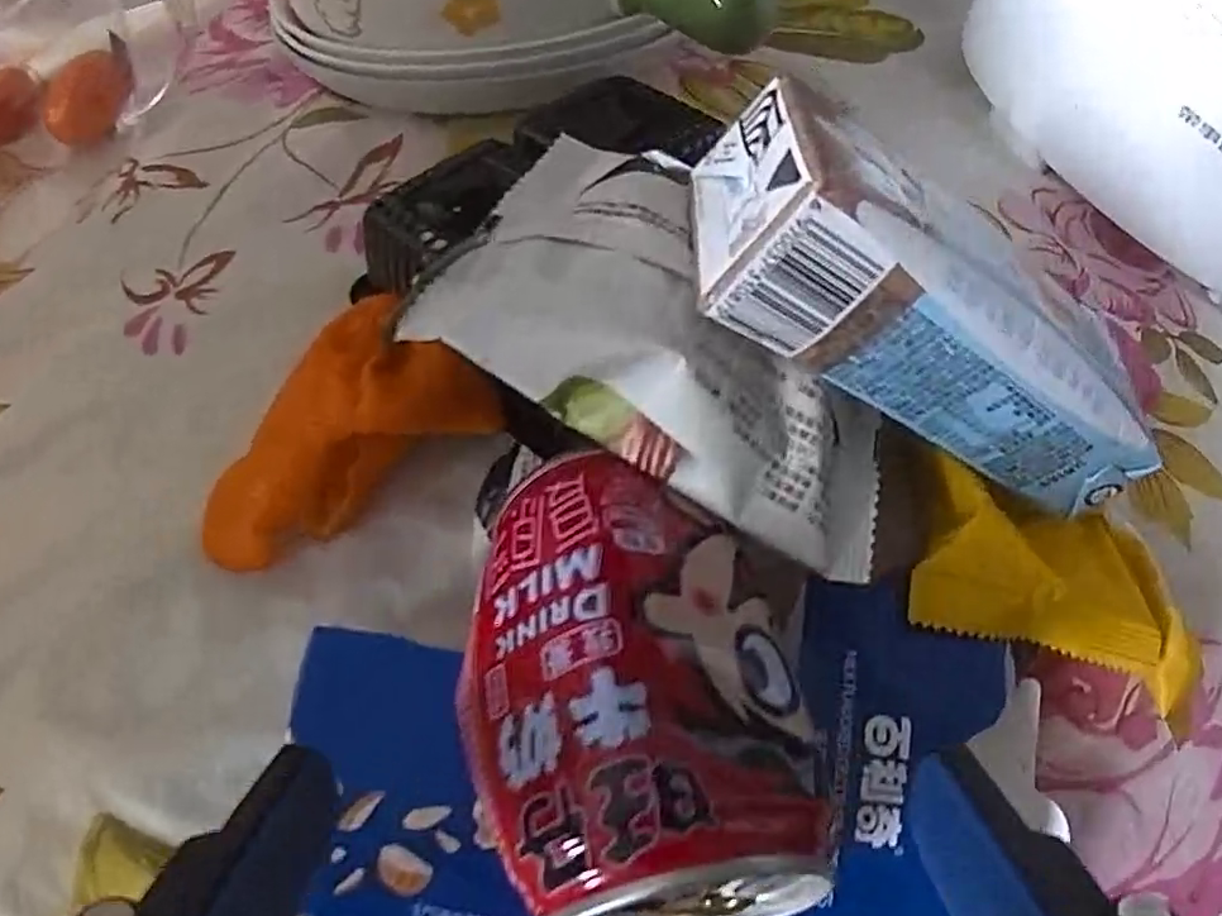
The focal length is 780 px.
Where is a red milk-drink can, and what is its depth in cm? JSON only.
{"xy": [644, 753], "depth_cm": 10.4}
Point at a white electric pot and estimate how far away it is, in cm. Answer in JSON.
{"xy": [1178, 27], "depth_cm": 16.9}
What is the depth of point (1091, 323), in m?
0.160
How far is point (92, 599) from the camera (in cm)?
16.4
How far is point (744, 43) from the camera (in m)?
0.192
